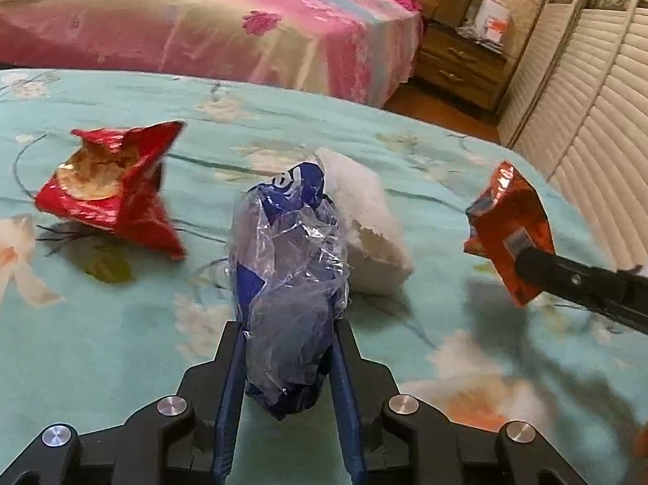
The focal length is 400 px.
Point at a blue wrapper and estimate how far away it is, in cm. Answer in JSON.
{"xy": [287, 258], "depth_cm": 11.2}
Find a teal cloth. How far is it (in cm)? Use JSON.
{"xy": [97, 329], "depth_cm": 15.9}
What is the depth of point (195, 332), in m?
0.173
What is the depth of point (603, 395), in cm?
19.4
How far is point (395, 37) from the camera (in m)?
1.218
